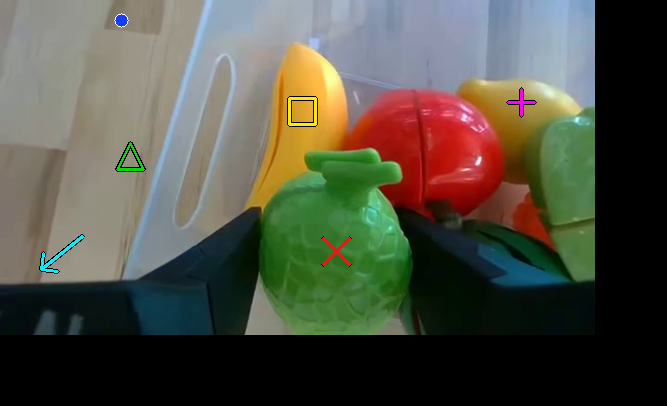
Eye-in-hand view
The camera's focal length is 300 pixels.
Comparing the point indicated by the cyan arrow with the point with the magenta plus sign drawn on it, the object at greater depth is the point indicated by the cyan arrow.
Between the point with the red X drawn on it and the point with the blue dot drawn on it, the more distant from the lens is the point with the blue dot drawn on it.
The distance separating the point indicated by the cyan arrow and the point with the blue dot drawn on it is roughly 13.7 centimetres.
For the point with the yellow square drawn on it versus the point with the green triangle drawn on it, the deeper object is the point with the green triangle drawn on it.
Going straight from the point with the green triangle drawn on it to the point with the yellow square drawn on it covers 9.6 centimetres.
